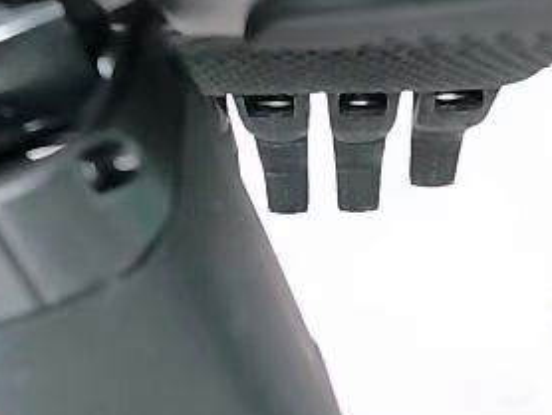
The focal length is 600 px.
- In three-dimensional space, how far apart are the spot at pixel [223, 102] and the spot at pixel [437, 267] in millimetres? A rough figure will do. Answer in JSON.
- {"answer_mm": 494}
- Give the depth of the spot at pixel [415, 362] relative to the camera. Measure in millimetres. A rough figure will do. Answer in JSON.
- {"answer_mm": 565}
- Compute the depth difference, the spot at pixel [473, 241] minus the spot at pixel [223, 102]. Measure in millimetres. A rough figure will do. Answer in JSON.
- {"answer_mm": 451}
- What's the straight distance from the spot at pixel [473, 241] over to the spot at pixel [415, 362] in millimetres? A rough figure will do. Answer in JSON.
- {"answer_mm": 129}
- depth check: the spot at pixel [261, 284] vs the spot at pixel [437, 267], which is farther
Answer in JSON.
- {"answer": "spot at pixel [437, 267]"}
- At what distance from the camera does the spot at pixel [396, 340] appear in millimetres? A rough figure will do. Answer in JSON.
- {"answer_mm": 573}
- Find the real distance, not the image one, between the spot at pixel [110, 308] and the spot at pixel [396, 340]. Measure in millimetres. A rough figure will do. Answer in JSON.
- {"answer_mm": 551}
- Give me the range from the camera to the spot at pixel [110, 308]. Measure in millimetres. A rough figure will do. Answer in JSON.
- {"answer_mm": 52}
